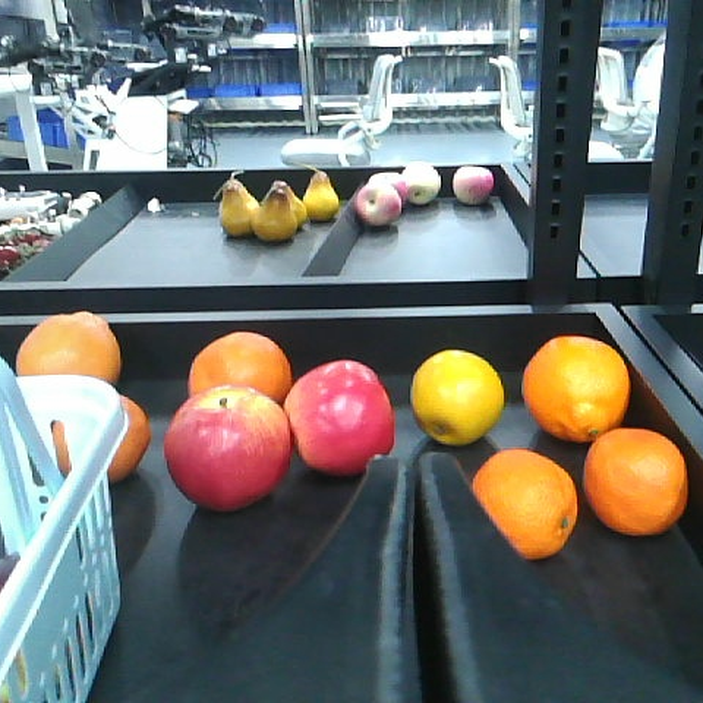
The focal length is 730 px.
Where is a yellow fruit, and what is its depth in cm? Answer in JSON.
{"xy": [457, 397], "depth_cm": 61.9}
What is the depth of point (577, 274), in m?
0.862
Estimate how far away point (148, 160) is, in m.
2.913
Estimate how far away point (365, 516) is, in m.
0.096
